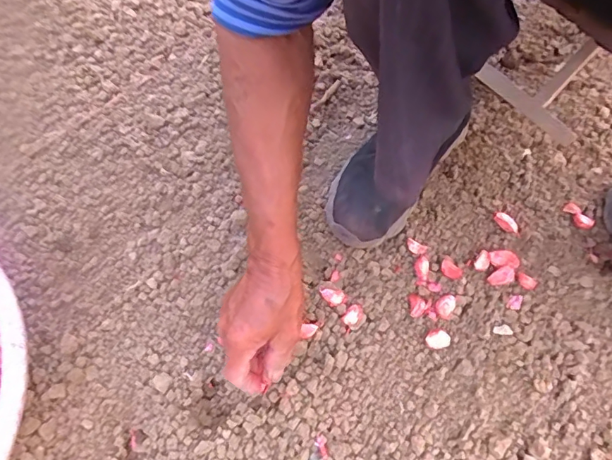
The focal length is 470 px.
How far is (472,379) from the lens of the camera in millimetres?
532

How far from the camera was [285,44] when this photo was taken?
39.5cm

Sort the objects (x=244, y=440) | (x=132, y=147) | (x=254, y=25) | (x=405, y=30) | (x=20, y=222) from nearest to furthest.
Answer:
1. (x=405, y=30)
2. (x=254, y=25)
3. (x=244, y=440)
4. (x=20, y=222)
5. (x=132, y=147)

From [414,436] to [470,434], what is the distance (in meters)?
0.061

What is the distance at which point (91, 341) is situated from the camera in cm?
53.8

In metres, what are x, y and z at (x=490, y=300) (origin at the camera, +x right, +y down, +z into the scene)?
(0.225, 0.086, 0.571)

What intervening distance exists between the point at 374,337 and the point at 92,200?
407 mm

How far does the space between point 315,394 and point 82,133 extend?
1.581ft

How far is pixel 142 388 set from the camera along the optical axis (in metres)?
0.519

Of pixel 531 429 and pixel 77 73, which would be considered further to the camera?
pixel 77 73

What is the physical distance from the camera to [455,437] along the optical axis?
0.506m

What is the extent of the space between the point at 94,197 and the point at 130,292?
15.3 cm

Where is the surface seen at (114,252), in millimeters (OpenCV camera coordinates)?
(-241, 29, 589)

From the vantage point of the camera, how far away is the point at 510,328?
21.76 inches

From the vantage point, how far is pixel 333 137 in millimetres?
680

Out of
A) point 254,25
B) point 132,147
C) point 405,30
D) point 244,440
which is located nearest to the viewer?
point 405,30

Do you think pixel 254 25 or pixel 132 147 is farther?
pixel 132 147

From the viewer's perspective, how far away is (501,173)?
648 mm

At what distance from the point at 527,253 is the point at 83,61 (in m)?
0.708

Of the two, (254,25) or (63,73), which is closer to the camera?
(254,25)

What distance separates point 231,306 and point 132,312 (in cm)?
16.7

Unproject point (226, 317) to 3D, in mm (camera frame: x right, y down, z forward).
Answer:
(-77, 85, 451)

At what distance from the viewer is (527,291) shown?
578 mm
